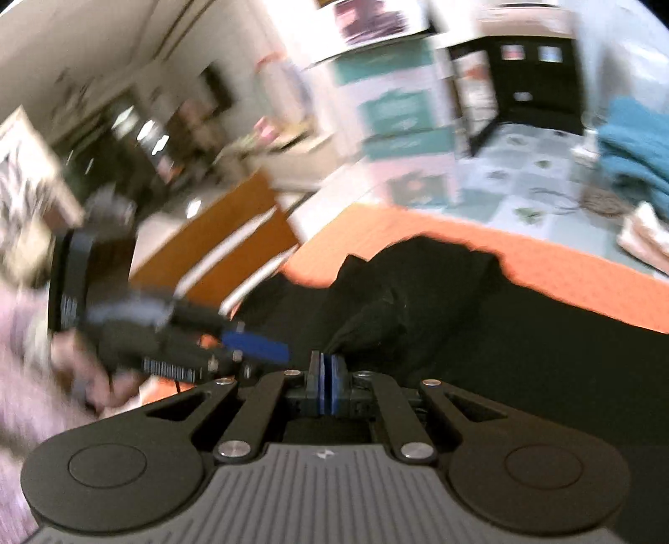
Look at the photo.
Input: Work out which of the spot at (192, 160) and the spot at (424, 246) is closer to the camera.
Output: The spot at (424, 246)
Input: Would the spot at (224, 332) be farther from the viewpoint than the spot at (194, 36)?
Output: No
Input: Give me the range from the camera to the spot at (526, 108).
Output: ~25.3 inches
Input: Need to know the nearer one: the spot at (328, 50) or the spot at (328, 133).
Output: The spot at (328, 50)
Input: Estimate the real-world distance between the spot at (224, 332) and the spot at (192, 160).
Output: ~196.7 inches
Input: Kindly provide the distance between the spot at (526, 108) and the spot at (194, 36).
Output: ~163.5 inches
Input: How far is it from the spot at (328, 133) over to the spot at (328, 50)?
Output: ~102.5 inches
